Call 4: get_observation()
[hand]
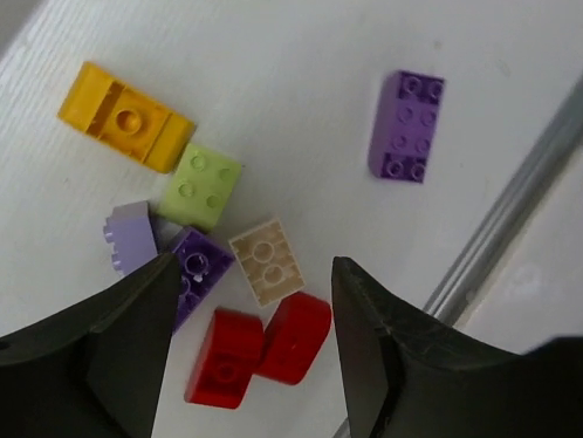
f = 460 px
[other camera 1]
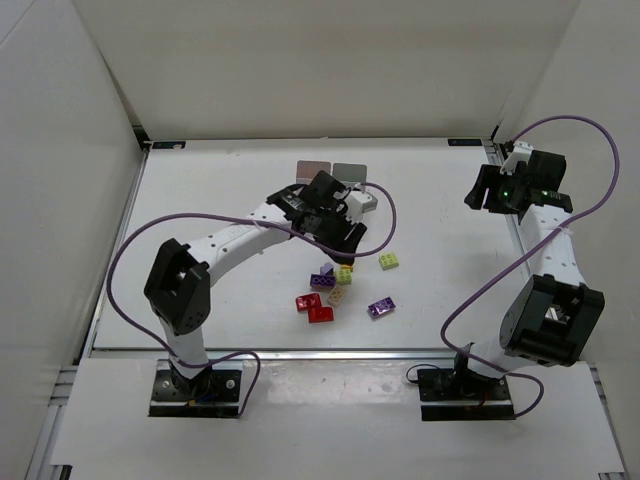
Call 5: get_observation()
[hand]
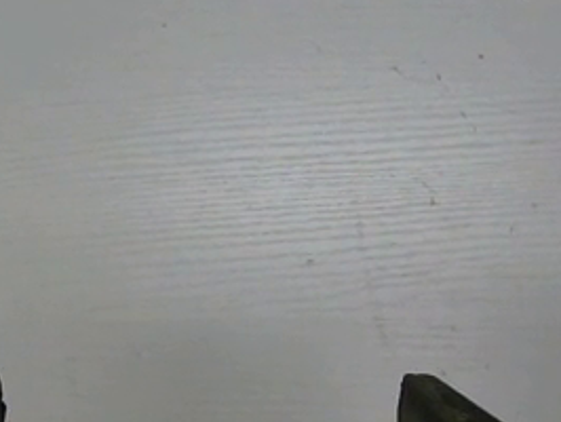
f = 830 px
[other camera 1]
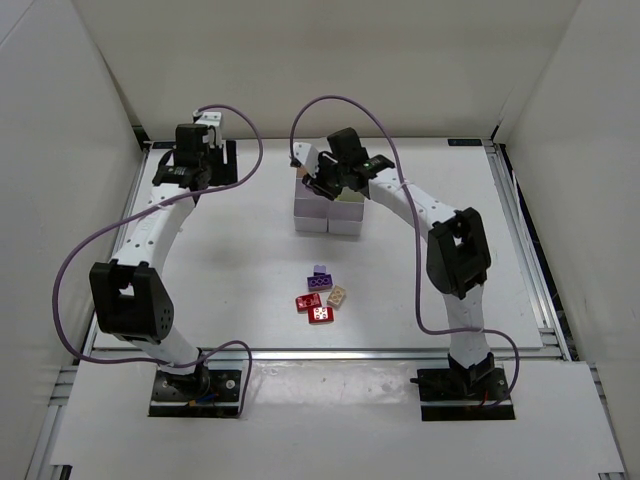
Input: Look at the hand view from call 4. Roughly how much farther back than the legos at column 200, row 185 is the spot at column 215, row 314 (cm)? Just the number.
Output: 3.7
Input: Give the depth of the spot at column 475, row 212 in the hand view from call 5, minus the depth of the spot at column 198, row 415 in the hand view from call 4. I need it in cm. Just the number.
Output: 6.0
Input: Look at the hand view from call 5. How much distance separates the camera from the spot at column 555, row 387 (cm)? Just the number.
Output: 35.2
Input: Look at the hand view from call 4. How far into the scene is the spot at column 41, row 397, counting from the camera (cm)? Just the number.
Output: 6.3
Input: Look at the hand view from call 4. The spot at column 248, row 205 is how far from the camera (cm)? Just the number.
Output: 27.5
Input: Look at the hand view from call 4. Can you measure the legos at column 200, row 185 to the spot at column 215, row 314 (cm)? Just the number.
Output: 8.5
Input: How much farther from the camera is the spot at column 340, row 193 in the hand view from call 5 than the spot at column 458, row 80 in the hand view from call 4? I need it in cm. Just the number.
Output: 6.9
